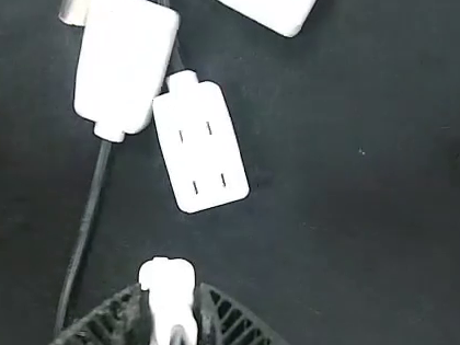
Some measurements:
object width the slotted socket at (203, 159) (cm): 3.2
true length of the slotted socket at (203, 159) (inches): 2.3
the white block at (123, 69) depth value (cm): 19.9
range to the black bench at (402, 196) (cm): 22.6
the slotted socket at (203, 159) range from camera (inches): 8.2
